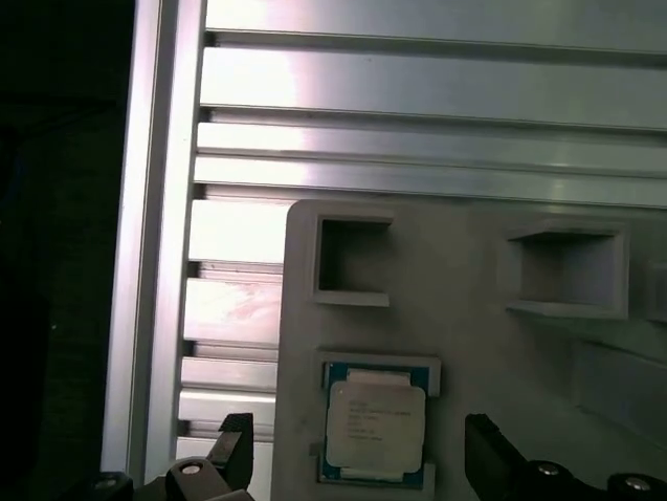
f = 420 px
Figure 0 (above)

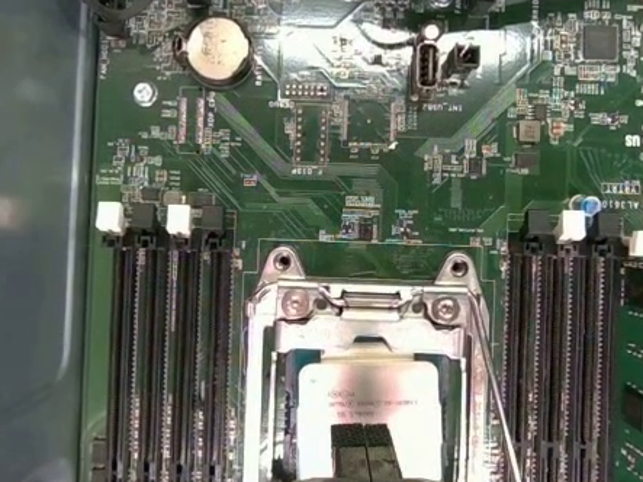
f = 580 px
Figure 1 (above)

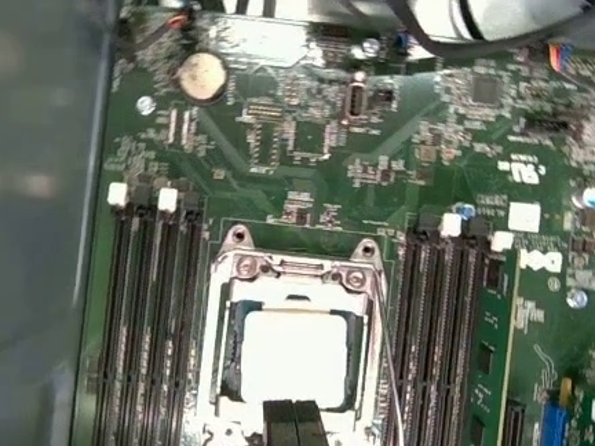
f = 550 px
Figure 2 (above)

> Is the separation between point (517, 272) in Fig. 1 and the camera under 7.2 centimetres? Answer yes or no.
no
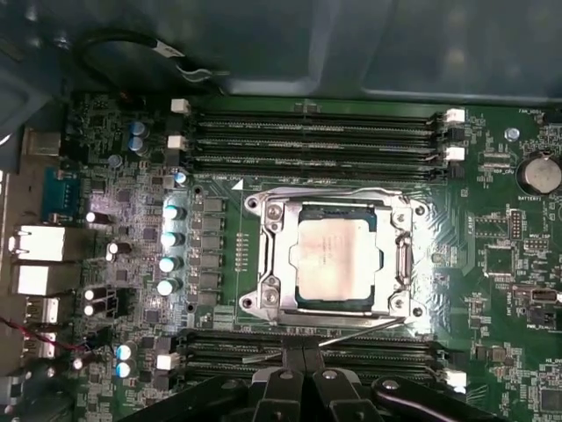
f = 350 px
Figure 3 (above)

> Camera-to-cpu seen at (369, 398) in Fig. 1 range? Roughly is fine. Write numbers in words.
eighteen centimetres
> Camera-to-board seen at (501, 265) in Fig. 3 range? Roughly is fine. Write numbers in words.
nineteen centimetres
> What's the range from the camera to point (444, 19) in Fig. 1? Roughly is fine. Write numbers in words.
eighteen centimetres
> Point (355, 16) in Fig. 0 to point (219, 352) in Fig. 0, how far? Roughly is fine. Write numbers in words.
nineteen centimetres
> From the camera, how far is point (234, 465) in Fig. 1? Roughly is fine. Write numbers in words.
eighteen centimetres
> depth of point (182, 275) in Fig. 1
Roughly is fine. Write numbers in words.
eighteen centimetres
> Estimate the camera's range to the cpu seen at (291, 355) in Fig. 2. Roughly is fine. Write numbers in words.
twenty-three centimetres
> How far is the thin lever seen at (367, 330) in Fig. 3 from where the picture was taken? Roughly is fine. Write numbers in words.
nineteen centimetres
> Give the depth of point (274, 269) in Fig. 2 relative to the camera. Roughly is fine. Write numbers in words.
twenty-three centimetres
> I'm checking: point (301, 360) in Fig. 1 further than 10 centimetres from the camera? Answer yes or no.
yes
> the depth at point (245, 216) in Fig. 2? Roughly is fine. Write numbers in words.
twenty-three centimetres
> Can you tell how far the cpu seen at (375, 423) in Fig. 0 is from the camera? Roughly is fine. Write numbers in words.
eighteen centimetres
